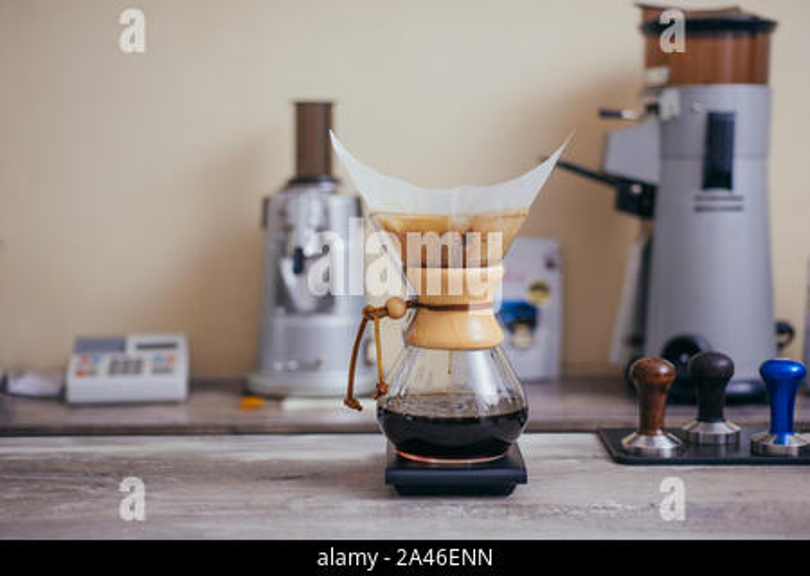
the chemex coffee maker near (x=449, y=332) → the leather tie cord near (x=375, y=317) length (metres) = 0.07
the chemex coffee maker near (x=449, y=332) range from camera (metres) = 1.32
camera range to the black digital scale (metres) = 1.31
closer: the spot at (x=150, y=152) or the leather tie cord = leather tie cord
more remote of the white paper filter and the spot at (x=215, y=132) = spot at (x=215, y=132)
